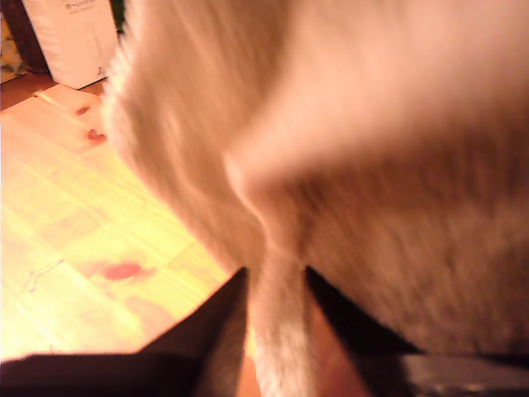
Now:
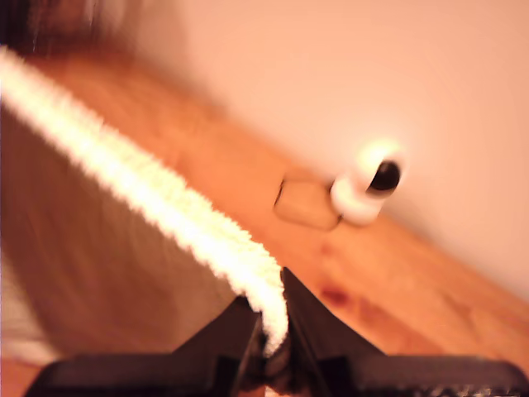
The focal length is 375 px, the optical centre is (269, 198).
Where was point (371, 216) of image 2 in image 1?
out of view
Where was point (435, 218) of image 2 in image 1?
out of view
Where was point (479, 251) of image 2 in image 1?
out of view
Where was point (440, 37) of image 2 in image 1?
out of view
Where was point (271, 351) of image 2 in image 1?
moved
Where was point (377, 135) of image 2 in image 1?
out of view
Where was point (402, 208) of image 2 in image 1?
out of view
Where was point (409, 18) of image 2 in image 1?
out of view
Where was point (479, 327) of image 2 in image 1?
out of view
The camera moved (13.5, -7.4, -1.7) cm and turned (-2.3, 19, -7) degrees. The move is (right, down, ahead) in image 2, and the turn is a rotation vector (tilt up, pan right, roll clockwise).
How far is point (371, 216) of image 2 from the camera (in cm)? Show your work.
Match in image 1: out of view, so can't triangulate
Estimated depth ≈ 61.6 cm
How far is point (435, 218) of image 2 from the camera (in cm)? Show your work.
Match in image 1: out of view, so can't triangulate
Estimated depth ≈ 67.8 cm
